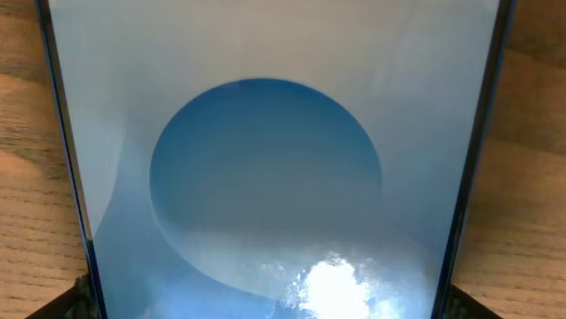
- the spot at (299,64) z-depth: 69mm
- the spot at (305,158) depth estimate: 75mm
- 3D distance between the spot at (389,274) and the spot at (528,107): 42mm
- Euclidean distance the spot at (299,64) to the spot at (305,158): 17mm
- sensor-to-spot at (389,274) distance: 83mm
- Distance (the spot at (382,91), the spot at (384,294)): 42mm
